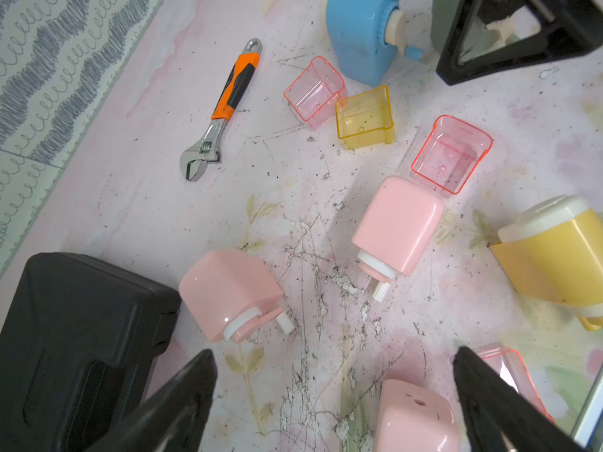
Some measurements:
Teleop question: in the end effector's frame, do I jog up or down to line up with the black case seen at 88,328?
To aim directly at the black case seen at 88,328, the end effector must shift, in its own frame, down.
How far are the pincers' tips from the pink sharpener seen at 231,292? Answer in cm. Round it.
My estimate: 15 cm.
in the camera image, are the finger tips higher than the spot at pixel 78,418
Yes.
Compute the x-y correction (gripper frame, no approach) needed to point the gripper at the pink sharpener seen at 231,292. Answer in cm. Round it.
It's 9 cm to the left and 6 cm down.
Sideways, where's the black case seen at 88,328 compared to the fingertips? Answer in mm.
I'd say 257 mm to the left.
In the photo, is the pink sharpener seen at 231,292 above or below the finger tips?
In the photo, the pink sharpener seen at 231,292 is above the finger tips.
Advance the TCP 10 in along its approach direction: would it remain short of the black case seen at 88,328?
no
